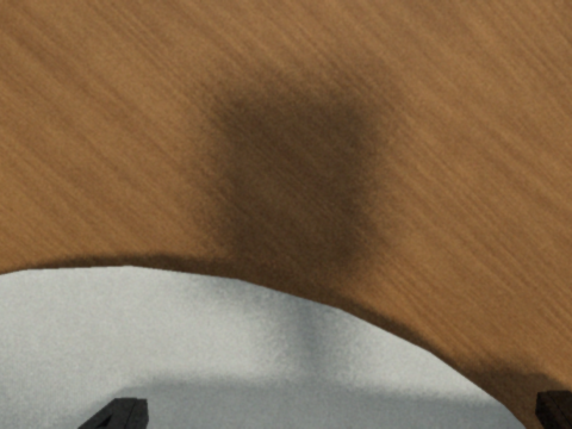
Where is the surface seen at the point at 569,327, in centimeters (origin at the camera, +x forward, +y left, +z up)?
(13.8, -6.5, -2.6)

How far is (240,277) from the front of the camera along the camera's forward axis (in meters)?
0.138

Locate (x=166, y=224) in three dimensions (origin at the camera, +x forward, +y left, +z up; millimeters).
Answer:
(134, 26, -2)

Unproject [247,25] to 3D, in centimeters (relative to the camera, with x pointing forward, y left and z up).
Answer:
(12.1, 0.8, 3.7)

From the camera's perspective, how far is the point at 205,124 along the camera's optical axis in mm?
127

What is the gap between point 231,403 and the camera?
0.457ft

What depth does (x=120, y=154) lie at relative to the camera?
0.130m

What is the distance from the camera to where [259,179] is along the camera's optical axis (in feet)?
0.428

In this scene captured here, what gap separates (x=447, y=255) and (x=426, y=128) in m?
0.029

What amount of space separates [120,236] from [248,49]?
0.049 meters

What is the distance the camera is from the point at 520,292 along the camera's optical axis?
0.136 meters

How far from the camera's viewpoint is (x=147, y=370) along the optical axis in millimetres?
134

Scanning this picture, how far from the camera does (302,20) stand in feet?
0.395

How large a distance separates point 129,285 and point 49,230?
1.35 inches

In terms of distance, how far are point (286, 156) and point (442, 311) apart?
5.1 cm

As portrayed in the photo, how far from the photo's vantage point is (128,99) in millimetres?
126
